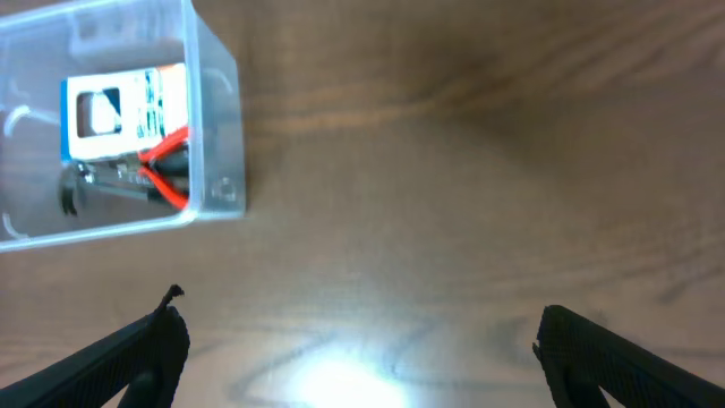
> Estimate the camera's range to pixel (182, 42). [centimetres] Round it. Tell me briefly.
Seen from the camera, pixel (182, 42) lies at a depth of 34cm.
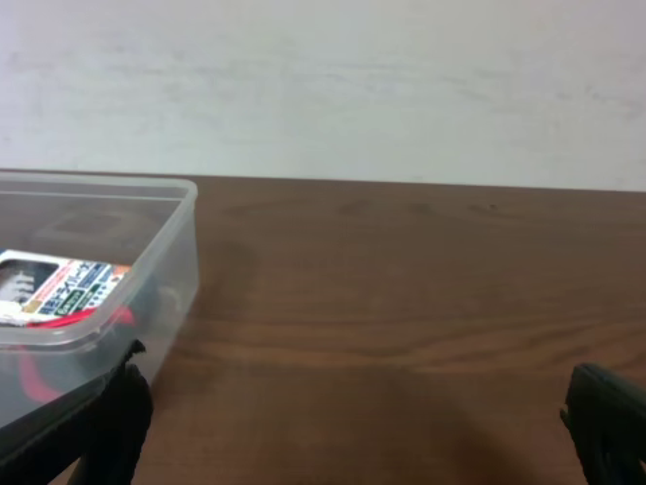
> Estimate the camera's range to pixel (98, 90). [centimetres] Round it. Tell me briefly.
Seen from the camera, pixel (98, 90) lies at a depth of 57cm.
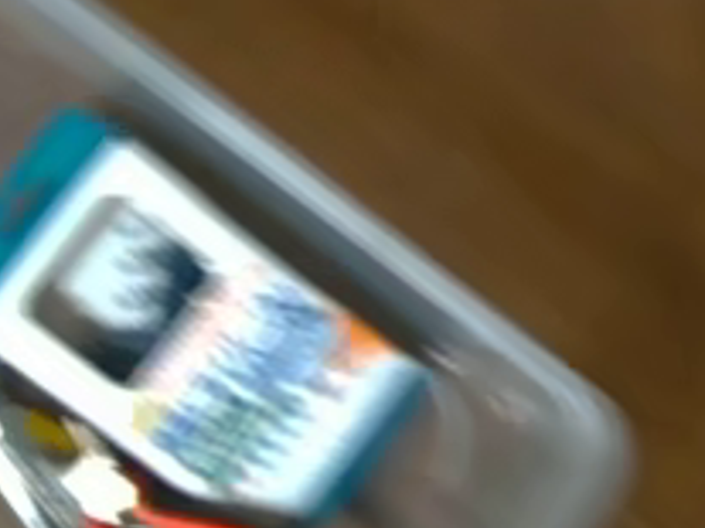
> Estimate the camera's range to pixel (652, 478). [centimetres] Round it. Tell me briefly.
Seen from the camera, pixel (652, 478) lies at a depth of 38cm.
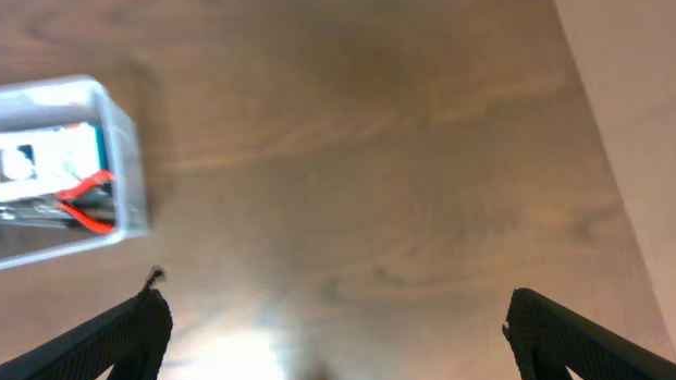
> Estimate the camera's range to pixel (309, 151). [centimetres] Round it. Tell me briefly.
Seen from the camera, pixel (309, 151) lies at a depth of 50cm.
